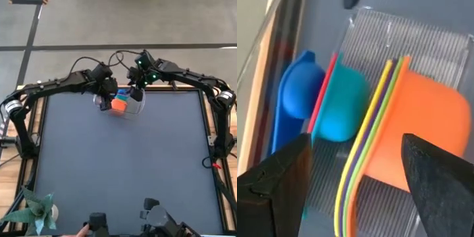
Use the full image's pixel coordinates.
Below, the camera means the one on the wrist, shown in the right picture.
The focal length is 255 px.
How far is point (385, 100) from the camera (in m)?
0.171
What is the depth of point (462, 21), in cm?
23.2
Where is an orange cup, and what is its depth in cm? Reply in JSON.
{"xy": [425, 126], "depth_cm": 17.1}
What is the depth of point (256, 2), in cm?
125.6
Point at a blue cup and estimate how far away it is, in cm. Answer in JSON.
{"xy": [297, 93], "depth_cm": 19.7}
